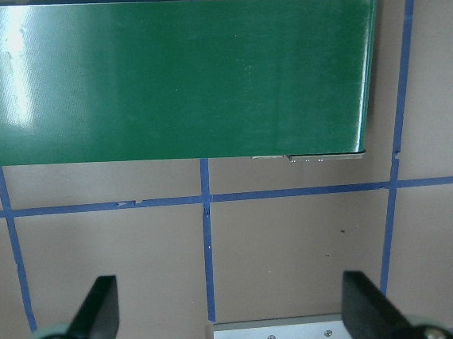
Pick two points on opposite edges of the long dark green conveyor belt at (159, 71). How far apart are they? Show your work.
Physical size ≈ 14.6 cm
Edges: (157, 2), (162, 158)
Size in pixels = √((162 − 157)² + (158 − 2)²) = 156 px
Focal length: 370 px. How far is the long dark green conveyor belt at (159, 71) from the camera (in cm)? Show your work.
Depth = focal length × physical size ÷ size in pixels = 370 × 14.6 ÷ 156 = 34.6 cm
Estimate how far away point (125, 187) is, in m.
0.455
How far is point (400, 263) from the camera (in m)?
0.502
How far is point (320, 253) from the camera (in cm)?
49.2
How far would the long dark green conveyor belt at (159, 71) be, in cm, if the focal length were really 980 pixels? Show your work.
Depth = focal length × physical size ÷ size in pixels = 980 × 14.6 ÷ 156 = 91.7 cm
